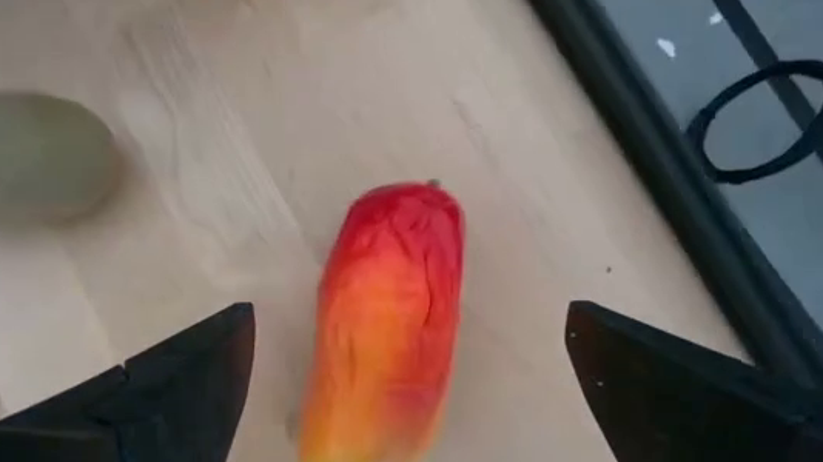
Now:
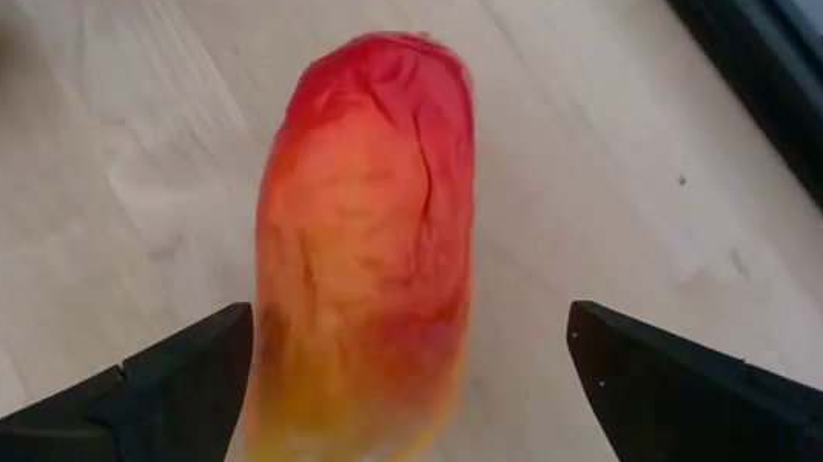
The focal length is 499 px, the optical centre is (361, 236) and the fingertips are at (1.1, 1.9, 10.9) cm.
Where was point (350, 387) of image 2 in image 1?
[372, 425]
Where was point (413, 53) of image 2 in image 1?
[426, 207]
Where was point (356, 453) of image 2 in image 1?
out of view
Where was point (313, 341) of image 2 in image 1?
[352, 397]
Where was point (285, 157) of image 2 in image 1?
[339, 276]
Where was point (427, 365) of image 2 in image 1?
[420, 415]
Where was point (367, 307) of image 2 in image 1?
[386, 380]
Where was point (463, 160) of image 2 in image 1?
[454, 285]
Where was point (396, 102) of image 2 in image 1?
[414, 245]
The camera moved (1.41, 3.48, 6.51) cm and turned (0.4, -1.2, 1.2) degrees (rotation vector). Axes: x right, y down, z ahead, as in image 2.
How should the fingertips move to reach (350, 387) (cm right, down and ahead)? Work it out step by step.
In image 1: (372, 425)
Lens distortion: small
Corrected for the turn = (372, 425) rotated by (-0.4, 1.2, -1.2) degrees = (387, 429)
Parallax in y = 429 - 387 = 42 px
Pixels from centre = 429 - 236 = 193 px
Depth = (focal length * move down - pixels from centre * move ahead) / parallax = (499 * 3.48 - 193 * 6.51) / 42 = (1736.52 - 1256.43) / 42 = 480.09 / 42 = 11.4 cm
Right of the camera = (x - centre x) * depth / focal length = (350 - 361) * 11.4 / 499 = -0.3 cm
Down from the camera = (y - centre y) * depth / focal length = (387 - 236) * 11.4 / 499 = 3.4 cm
Offset = (right, down, depth) - fingertips = (-0.3, 3.4, 11.4) - (1.1, 1.9, 10.9) = (-1.4, 1.5, 0.5) cm
Would the fingertips close on that exact spot? maybe
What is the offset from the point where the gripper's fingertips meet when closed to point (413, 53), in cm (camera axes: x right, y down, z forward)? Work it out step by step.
In image 1: (426, 207)
Lens distortion: small
Corrected for the turn = (426, 207) rotated by (-0.4, 1.2, -1.2) degrees = (436, 209)
Parallax in y = 209 - 53 = 156 px
Pixels from centre = 209 - 236 = -27 px
Depth = (focal length * move down - pixels from centre * move ahead) / parallax = (499 * 3.48 - (-27) * 6.51) / 156 = (1736.52 - (-175.77)) / 156 = 1912.29 / 156 = 12.3 cm
Right of the camera = (x - centre x) * depth / focal length = (413 - 361) * 12.3 / 499 = 1.3 cm
Down from the camera = (y - centre y) * depth / focal length = (53 - 236) * 12.3 / 499 = -4.5 cm
Offset = (right, down, depth) - fingertips = (1.3, -4.5, 12.3) - (1.1, 1.9, 10.9) = (0.2, -6.4, 1.4) cm
Would the fingertips close on that exact spot? no
